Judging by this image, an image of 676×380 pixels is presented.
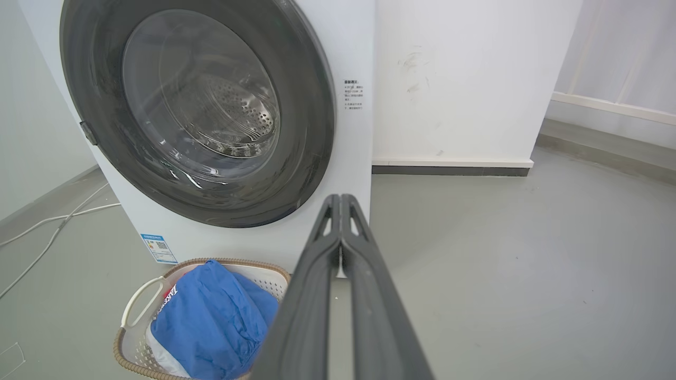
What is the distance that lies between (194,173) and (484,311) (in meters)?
0.733

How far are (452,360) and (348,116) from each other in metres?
0.537

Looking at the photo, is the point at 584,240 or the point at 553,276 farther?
the point at 584,240

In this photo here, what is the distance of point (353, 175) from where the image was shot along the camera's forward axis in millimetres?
496

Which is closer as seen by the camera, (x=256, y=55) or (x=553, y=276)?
(x=256, y=55)

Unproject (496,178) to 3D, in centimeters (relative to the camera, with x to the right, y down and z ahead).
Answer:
(67.9, -3.8, 107.9)

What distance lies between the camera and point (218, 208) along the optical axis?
0.538 metres

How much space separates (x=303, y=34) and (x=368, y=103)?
140 millimetres

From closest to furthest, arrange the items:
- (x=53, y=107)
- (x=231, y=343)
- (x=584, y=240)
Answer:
(x=231, y=343) < (x=584, y=240) < (x=53, y=107)

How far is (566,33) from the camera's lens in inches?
31.24

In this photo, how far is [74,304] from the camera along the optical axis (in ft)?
2.223

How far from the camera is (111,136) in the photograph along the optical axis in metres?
0.492

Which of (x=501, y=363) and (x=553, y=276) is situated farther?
(x=553, y=276)

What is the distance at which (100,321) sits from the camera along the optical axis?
63.0 centimetres

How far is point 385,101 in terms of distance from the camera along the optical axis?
98.1 cm

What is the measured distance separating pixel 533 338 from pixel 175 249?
2.926 feet

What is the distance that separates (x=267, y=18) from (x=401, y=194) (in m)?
0.819

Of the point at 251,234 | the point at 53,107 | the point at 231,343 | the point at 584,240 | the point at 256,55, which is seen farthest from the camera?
the point at 53,107

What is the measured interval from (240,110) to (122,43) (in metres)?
0.210

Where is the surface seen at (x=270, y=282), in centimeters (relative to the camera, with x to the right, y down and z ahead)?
(-14.4, 21.6, 58.9)

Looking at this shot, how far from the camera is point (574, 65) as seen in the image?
1.231m

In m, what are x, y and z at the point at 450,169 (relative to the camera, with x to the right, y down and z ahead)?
(0.489, -0.074, 1.098)

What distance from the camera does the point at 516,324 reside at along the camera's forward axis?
58.1cm
